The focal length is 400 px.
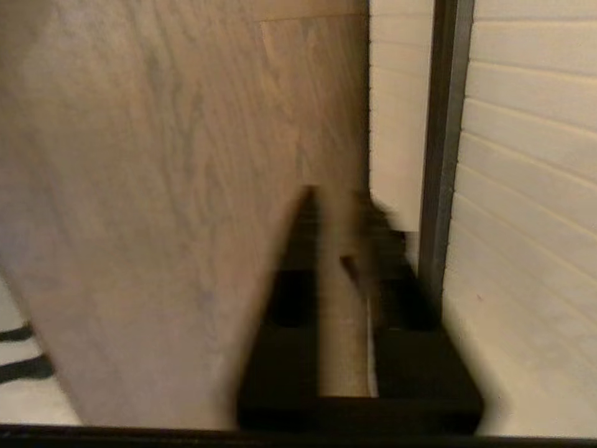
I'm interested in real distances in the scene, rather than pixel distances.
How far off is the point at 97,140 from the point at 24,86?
0.087 metres

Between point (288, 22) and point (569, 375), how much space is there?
17.52 inches

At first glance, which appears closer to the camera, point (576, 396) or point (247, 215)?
point (576, 396)

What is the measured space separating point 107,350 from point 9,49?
402 millimetres

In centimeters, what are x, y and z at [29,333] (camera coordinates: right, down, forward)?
(-35.9, 14.7, 53.1)

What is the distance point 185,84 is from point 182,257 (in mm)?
232

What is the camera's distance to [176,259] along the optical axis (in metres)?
0.560

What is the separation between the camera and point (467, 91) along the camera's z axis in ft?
0.795

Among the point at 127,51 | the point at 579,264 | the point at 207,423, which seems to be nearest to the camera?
the point at 579,264

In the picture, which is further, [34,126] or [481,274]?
[34,126]

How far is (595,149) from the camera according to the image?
0.168 metres

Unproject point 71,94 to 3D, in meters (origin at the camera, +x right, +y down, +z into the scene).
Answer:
(-0.254, -0.145, 0.446)

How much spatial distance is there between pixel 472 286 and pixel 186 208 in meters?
0.385

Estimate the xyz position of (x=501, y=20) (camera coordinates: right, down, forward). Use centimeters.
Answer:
(10.6, -10.7, 20.8)

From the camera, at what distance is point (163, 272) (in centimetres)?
56.1

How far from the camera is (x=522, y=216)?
21.5 centimetres

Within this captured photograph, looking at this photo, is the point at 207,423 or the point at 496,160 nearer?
the point at 496,160

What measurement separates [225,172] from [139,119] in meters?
0.122

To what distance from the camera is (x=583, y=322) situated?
18.9cm

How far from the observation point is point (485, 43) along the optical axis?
0.725 ft

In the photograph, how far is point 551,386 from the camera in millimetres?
217

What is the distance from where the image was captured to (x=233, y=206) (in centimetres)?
55.8

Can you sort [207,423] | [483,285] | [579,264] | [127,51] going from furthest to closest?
[207,423] > [127,51] > [483,285] > [579,264]
